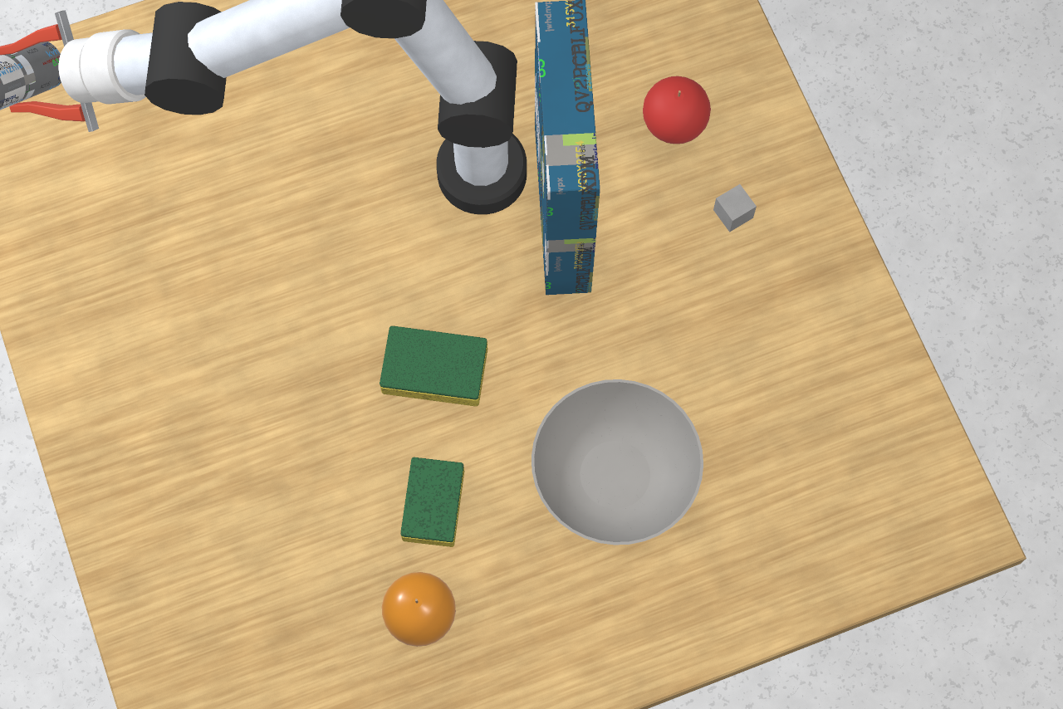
1. Give me the depth of the bowl seen at (x=617, y=462). Give it in m.
2.01
2. Depth reading at the sponge seen at (x=433, y=501)? Give it in m.
1.97
3. What's the depth of the spot at pixel (x=42, y=359) in this frame? Give it in m.
2.05
4. Tell me the distance between the bowl seen at (x=617, y=462) and the sponge seen at (x=433, y=501). Give it in m.
0.20
